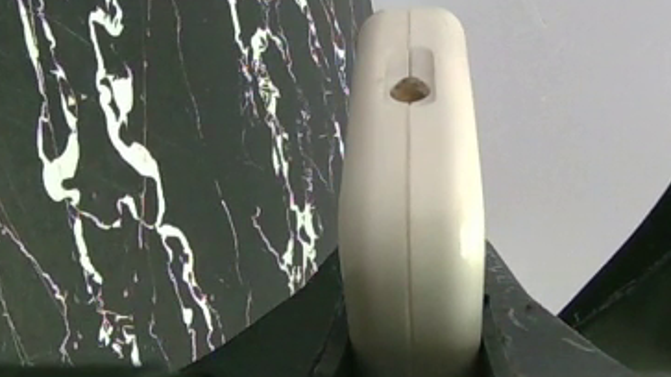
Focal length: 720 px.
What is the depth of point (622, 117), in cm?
70.5
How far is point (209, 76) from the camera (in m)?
0.35
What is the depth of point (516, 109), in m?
0.72
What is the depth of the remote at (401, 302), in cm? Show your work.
Physical size: about 1.6 cm
Edge pixels: (346, 302), (483, 302)
Size in the image = 483 - 346 = 137 px
Depth = focal length * physical size / size in the image = 720 * 1.6 / 137 = 8.4 cm
